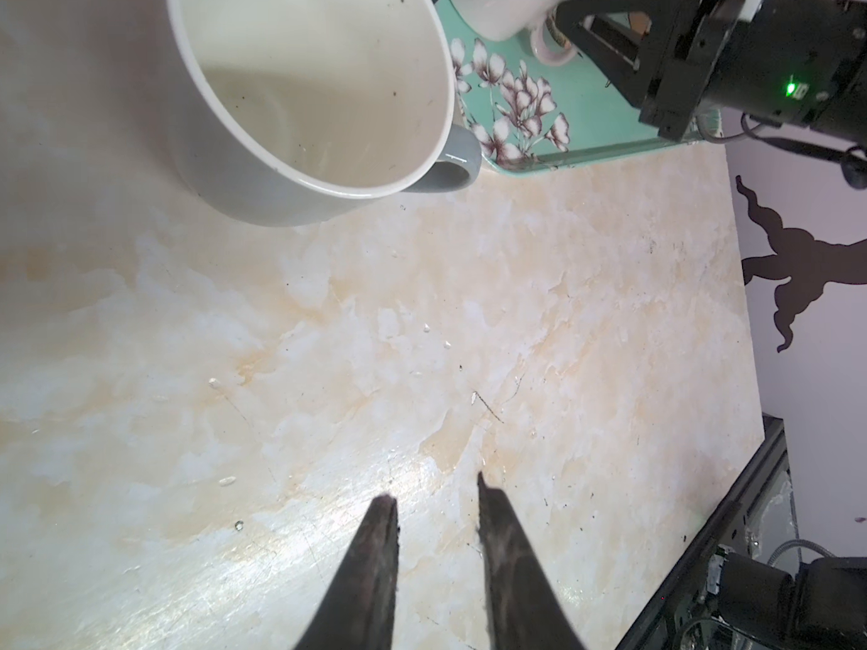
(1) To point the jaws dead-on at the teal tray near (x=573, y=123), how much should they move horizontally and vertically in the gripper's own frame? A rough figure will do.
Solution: It's 120 millimeters right and 39 millimeters up in the gripper's frame.
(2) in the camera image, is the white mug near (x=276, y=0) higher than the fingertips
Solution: Yes.
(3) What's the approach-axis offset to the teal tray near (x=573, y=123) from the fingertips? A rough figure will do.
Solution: About 308 millimeters along the axis.
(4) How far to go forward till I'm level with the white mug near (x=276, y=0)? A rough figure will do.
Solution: 115 millimeters more.
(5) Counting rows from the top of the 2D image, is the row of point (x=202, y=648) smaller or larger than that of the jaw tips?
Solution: The row number is larger for point (x=202, y=648).
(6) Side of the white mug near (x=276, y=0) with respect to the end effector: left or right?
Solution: Left, I think.
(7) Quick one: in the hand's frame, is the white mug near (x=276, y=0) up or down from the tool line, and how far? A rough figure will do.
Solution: Go 104 millimeters up.
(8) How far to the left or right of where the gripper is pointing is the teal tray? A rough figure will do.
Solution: Should be 120 millimeters right.
